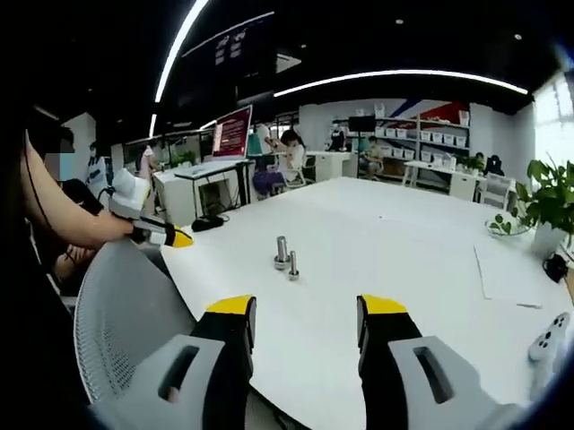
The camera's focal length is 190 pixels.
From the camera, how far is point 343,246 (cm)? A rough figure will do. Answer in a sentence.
In camera coordinates, point 343,246 has a depth of 44 centimeters.
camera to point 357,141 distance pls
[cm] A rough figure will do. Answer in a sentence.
Along the camera's viewing axis, point 357,141 is 386 centimeters out.
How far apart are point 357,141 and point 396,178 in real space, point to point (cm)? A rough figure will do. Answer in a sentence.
distance from point 357,141 to point 396,178 is roughly 161 centimeters
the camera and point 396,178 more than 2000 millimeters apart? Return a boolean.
true
